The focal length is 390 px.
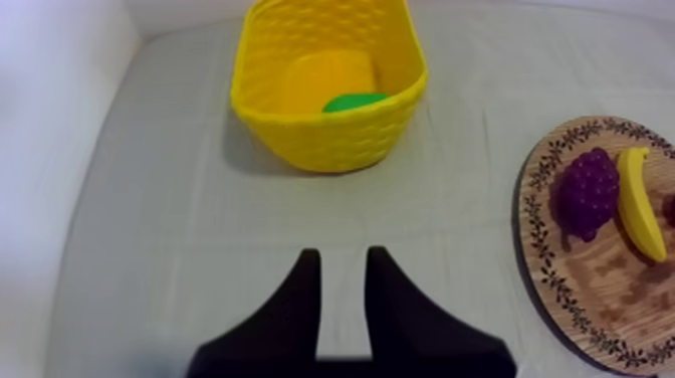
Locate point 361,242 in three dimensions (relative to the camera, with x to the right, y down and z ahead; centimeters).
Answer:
(2.5, 5.2, 39.5)

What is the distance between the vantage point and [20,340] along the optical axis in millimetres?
326

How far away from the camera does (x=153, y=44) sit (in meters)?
0.611

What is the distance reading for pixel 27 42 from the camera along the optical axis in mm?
350

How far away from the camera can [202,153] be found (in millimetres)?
472

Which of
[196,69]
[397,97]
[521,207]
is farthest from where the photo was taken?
[196,69]

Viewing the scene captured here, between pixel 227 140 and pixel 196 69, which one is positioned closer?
pixel 227 140

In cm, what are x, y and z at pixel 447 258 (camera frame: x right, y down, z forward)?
(11.1, 6.7, 37.5)

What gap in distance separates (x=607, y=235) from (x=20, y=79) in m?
0.719

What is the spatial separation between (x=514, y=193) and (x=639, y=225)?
15.6 cm

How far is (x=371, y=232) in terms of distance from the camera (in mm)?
400

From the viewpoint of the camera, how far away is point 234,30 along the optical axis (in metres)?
0.587

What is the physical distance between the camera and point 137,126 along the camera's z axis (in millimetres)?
514

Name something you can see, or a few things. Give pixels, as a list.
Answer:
- pear (355, 102)

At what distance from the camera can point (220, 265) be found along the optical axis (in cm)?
39.6

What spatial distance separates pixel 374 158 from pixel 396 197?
48mm

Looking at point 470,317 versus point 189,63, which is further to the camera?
point 189,63

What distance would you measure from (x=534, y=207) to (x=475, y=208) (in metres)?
0.067
